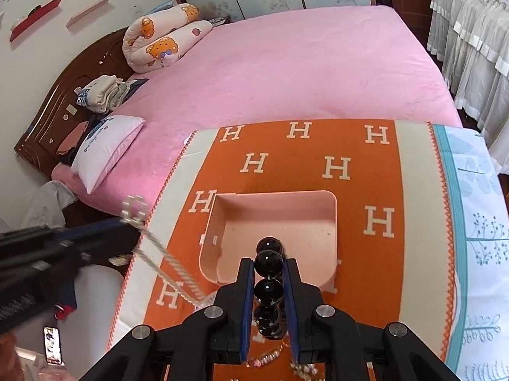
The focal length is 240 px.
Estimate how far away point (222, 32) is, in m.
1.619
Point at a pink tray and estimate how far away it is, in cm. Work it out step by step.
Position in the image: (302, 220)
Edges: (201, 240), (336, 240)
Apparent size = 336 - 201 = 135 px
Real size ~ 20.8 cm
Depth = focal length * real size / apparent size = 240 * 20.8 / 135 = 37.0 cm
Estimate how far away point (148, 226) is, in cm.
47.4
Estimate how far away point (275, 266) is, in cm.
11.0
